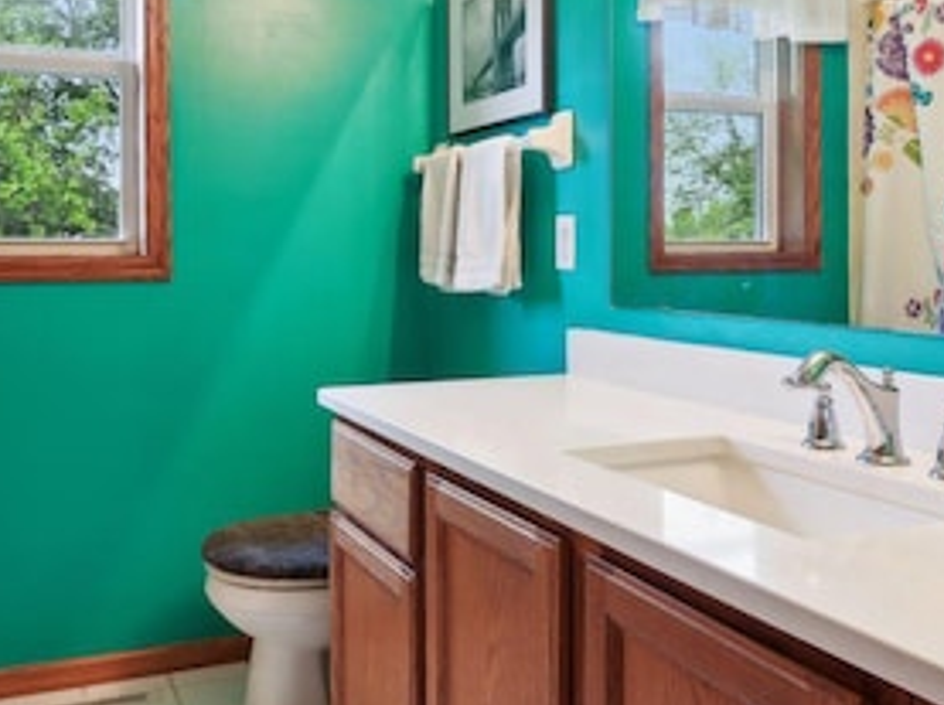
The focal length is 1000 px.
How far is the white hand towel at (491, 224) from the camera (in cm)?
220.0
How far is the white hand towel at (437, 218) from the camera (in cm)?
242.1
